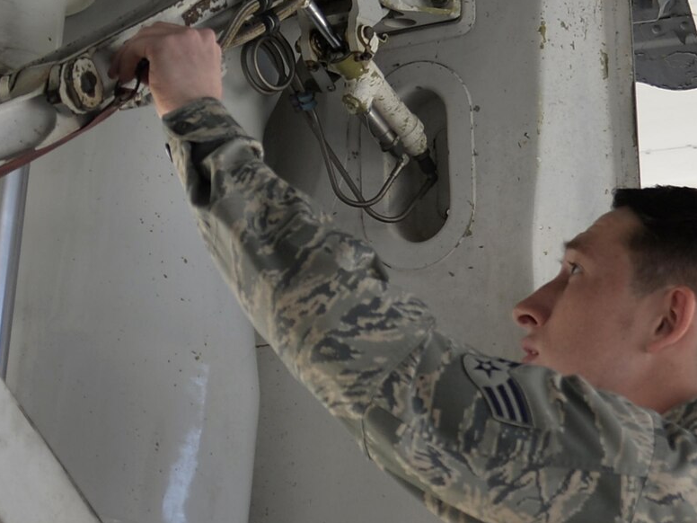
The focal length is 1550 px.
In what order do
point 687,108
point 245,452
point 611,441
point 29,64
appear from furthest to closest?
point 687,108 > point 245,452 > point 29,64 > point 611,441

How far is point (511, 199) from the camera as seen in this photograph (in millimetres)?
1778

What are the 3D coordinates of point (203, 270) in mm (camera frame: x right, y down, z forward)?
(-156, 9, 1677)

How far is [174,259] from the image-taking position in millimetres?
1657

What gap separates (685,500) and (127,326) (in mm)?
640

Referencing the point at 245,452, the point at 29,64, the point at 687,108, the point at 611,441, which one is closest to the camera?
the point at 611,441

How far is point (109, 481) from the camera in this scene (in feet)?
5.07

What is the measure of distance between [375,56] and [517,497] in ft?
2.72

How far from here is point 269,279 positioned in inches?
49.4

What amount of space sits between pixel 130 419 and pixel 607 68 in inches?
28.8

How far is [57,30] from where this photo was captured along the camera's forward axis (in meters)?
1.56

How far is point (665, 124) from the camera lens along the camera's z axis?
324 cm

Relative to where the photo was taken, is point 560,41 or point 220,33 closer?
point 220,33

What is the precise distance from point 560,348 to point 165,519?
43 centimetres

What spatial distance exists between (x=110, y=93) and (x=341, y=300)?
31cm

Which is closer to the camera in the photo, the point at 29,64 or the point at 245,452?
the point at 29,64

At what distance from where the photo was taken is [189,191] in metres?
1.33

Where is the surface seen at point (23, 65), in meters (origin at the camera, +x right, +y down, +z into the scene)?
(-0.31, -0.19, 1.48)

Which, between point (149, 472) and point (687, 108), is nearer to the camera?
point (149, 472)

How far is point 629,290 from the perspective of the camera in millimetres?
1480

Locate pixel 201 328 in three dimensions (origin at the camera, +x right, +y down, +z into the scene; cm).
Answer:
(-16, 7, 166)

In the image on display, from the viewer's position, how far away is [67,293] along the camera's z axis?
1.61 m

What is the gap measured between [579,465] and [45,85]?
0.57 m
